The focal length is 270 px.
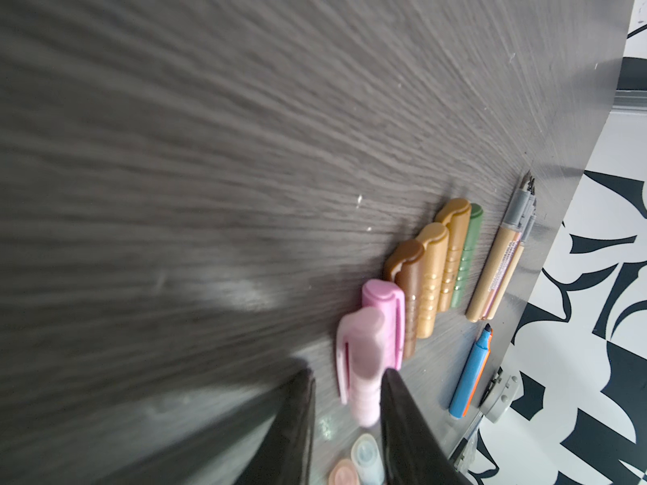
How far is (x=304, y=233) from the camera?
7.5cm

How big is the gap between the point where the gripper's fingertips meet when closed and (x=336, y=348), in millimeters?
13

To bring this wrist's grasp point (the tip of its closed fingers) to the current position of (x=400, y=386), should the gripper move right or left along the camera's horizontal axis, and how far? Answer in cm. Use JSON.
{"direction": "right", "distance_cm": 1.7}

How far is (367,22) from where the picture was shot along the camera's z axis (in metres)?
0.06

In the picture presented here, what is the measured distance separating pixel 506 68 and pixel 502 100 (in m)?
0.01

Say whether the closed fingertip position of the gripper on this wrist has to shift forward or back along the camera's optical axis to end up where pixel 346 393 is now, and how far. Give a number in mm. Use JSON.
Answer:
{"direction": "forward", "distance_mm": 20}

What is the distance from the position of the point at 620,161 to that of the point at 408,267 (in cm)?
78.9

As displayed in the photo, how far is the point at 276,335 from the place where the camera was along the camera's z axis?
0.08m

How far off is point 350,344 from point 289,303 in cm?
3.2

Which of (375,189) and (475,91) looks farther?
(475,91)

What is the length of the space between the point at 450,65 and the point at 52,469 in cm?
14.0

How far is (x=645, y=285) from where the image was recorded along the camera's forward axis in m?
0.52

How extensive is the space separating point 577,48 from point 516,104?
0.395ft

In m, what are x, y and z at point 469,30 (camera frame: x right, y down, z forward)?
(0.052, -0.071, 0.091)

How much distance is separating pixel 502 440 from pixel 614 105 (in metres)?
0.82

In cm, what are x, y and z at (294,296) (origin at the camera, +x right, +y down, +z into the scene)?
(-0.8, 1.5, 8.1)

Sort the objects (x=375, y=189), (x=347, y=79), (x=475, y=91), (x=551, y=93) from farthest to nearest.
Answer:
(x=551, y=93), (x=475, y=91), (x=375, y=189), (x=347, y=79)

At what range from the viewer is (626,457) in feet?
1.79

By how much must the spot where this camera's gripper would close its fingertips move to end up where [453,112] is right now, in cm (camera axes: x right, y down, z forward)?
(4.5, -9.6, 0.7)

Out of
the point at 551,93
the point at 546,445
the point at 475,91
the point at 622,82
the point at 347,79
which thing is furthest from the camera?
the point at 546,445

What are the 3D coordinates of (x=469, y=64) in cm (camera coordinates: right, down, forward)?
(5.7, -6.5, 9.8)

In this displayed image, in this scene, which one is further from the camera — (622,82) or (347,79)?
(622,82)

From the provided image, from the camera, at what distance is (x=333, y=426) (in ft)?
0.42

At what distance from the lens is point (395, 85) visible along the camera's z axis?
7.7cm

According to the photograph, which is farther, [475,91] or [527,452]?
[527,452]

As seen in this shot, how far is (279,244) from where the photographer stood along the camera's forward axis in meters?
0.07

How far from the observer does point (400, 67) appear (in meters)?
0.07
